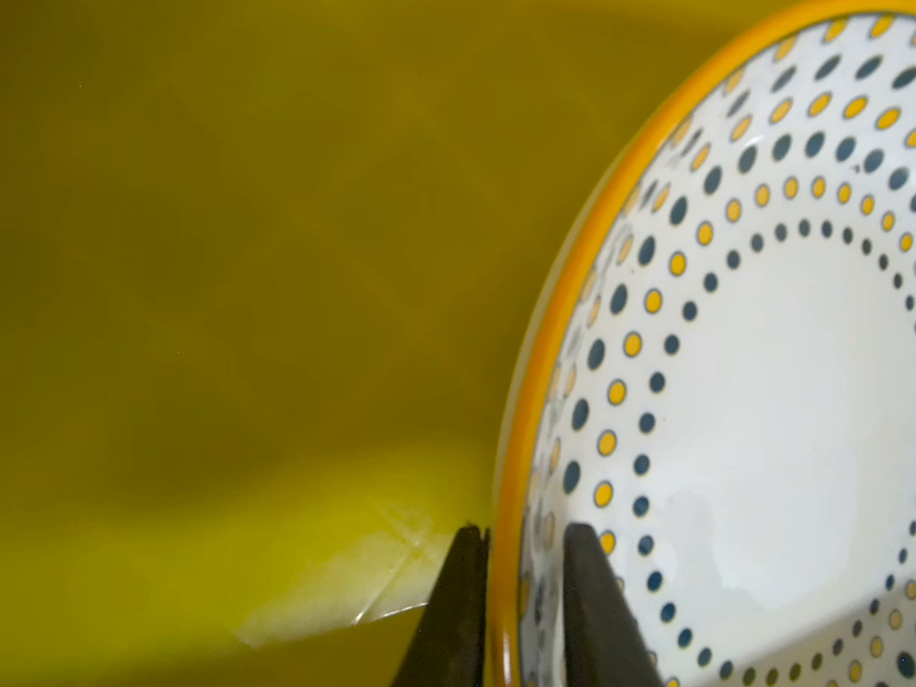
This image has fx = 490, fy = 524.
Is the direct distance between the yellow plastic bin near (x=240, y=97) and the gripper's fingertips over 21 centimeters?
no
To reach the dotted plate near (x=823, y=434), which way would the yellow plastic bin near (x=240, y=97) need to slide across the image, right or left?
right
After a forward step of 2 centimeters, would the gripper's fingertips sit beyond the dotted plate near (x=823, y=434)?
no
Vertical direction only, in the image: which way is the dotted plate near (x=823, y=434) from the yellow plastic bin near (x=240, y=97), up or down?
down
